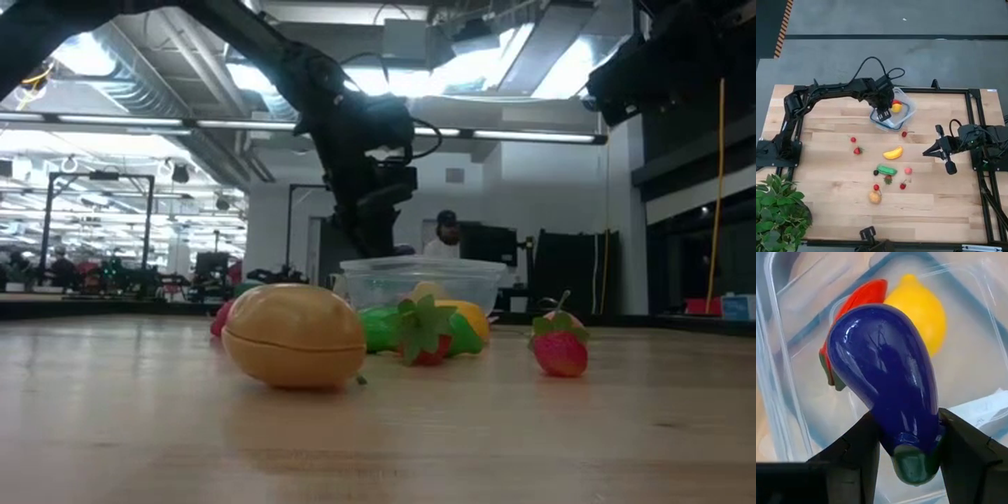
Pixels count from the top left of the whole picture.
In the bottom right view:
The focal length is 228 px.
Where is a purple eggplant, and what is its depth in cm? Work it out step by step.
Location: (883, 371)
Endpoints: (848, 310), (940, 455)
Size in the image = √((940 - 848)² + (455 - 310)²) = 172 px
Real size ≈ 6.6 cm
Distance = focal length × real size / size in the image = 228 × 6.6 / 172 = 8.7 cm
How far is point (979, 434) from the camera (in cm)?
7.7
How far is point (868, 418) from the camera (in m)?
0.092
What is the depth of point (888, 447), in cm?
8.9
